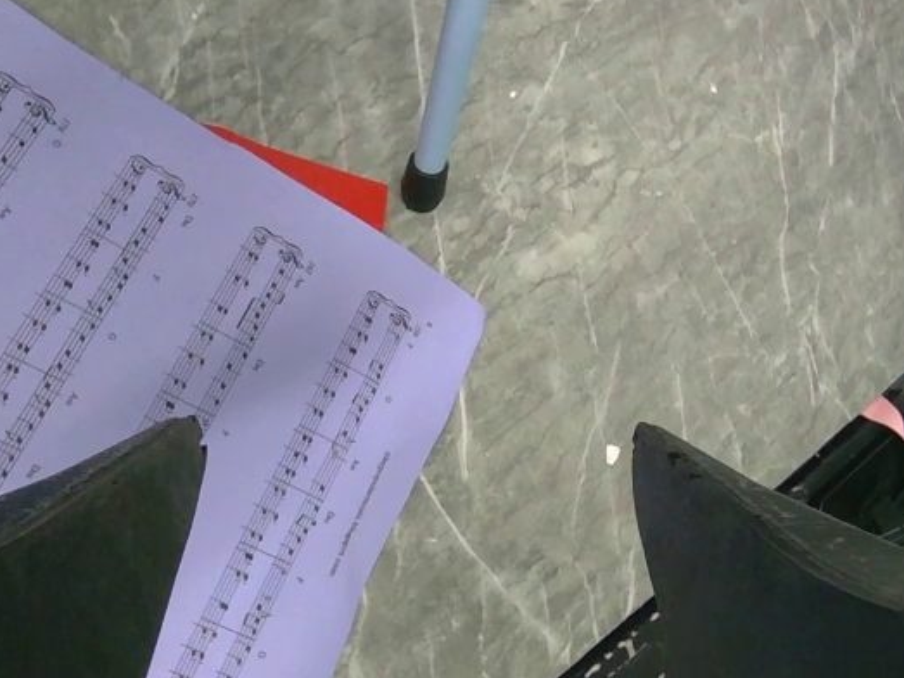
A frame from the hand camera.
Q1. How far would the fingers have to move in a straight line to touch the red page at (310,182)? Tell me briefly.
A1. The fingertips are 19.5 centimeters from the red page at (310,182).

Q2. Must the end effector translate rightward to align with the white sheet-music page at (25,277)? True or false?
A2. false

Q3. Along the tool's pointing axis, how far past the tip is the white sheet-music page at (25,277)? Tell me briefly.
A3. 10.4 centimeters more.

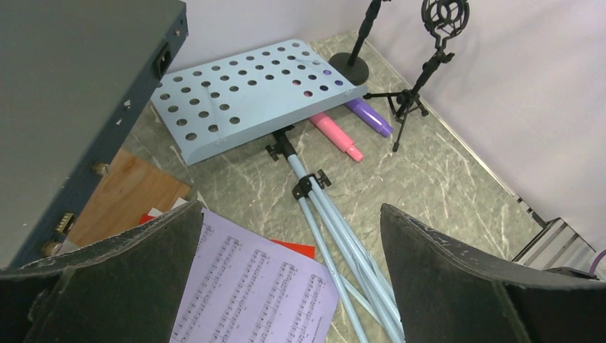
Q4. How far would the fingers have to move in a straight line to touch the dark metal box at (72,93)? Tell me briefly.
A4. The fingertips are 22.3 centimeters from the dark metal box at (72,93).

